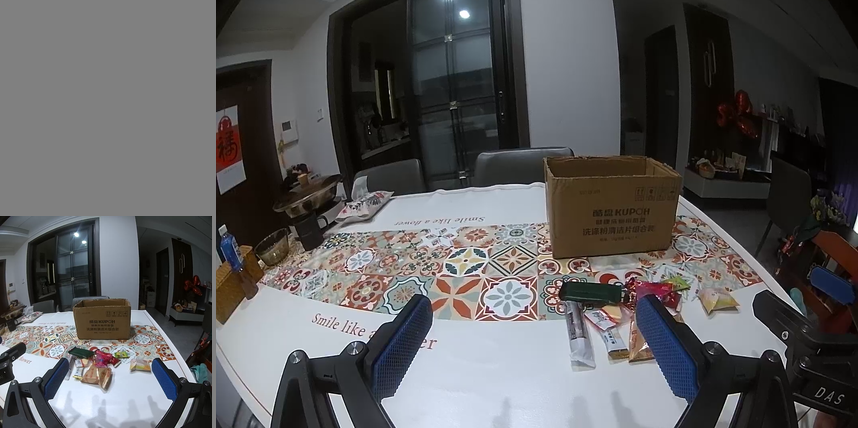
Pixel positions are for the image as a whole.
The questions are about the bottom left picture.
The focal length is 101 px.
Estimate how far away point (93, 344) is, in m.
0.42
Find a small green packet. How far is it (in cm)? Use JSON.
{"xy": [121, 355], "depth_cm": 33.7}
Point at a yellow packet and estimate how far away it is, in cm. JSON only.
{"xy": [140, 364], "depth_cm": 27.5}
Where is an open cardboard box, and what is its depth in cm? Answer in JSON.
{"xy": [103, 320], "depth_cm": 39.6}
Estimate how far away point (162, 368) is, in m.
0.09
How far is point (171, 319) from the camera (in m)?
2.34
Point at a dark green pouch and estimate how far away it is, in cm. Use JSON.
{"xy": [81, 352], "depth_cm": 34.4}
